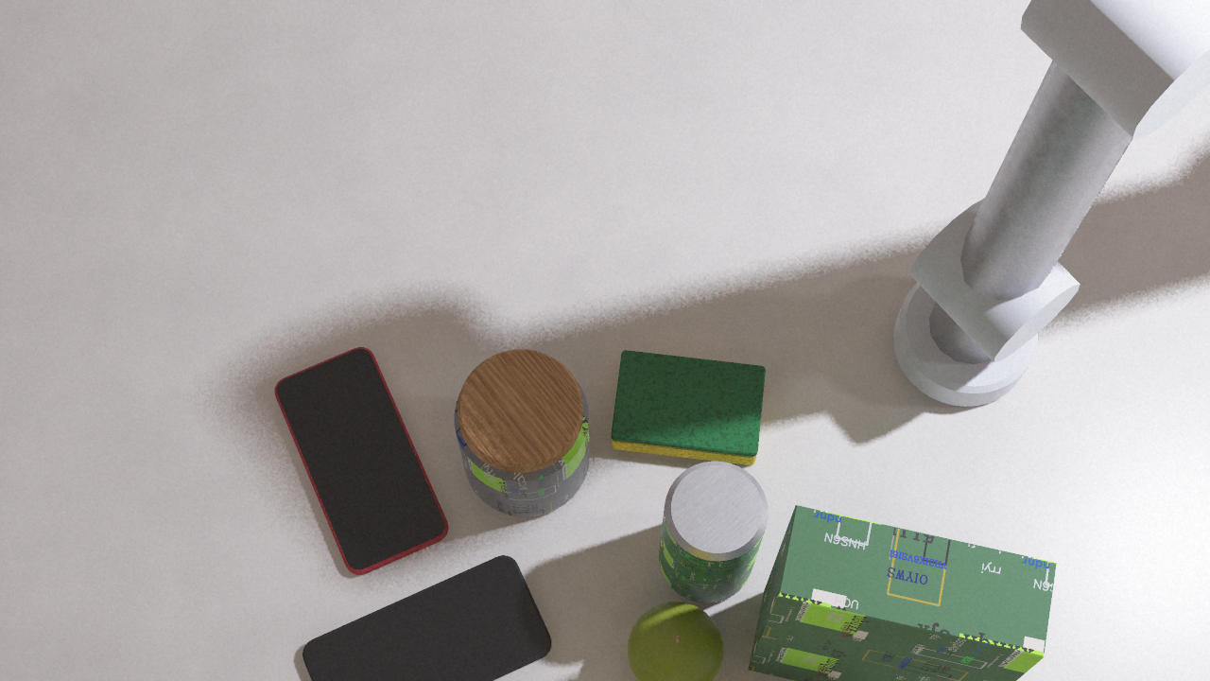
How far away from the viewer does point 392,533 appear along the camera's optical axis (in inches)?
47.39

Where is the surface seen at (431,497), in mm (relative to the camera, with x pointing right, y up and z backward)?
(-122, -110, -1214)

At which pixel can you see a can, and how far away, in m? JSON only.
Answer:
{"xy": [712, 531], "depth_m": 1.088}

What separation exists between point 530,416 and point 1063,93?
405 millimetres

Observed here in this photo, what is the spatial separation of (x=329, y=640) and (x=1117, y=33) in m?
0.653

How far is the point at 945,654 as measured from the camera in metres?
1.012

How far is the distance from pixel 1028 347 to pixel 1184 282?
15.0 cm

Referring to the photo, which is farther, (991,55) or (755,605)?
(991,55)

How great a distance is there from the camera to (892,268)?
50.77 inches

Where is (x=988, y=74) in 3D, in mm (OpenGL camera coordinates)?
(300, 208, -1352)

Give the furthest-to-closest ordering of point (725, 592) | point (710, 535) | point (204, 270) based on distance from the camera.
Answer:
point (204, 270), point (725, 592), point (710, 535)

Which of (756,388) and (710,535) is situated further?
(756,388)

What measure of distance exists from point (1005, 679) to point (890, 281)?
353 mm

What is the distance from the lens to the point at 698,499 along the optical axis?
1.095 meters

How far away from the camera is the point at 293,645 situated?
118.3 centimetres

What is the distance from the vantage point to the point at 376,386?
124.5cm

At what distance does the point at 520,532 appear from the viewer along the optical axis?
3.980 ft

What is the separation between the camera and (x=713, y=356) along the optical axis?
1263 mm
